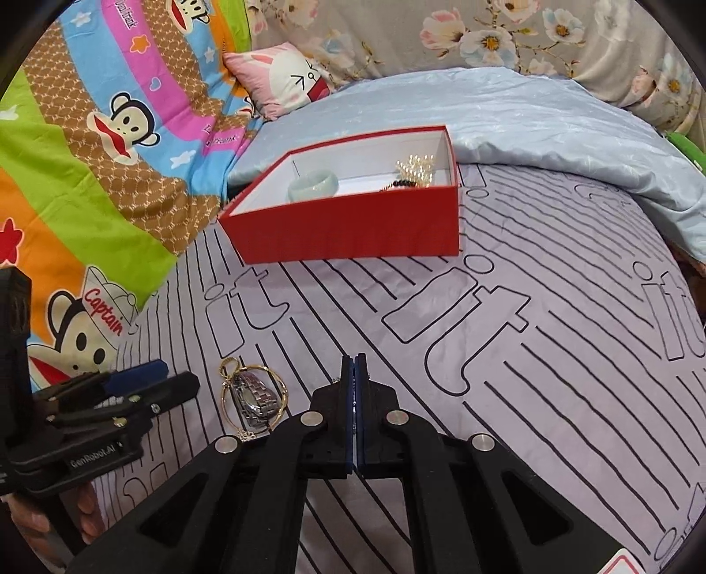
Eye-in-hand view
please estimate depth for point 267,137
Report lengths in mm. Return JSON.
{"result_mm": 592}
please estimate depth for point 283,233
Report lengths in mm. Return JSON.
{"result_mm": 243}
please estimate depth for point 446,348
Report lengths in mm. Return JSON.
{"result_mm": 171}
please estimate depth for point 191,183
Report lengths in mm. Return JSON.
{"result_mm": 471}
please estimate depth for point 236,212
Report lengths in mm. Return JSON.
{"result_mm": 273}
please estimate depth for point 277,326
Report lengths in mm. Return JSON.
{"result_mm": 221}
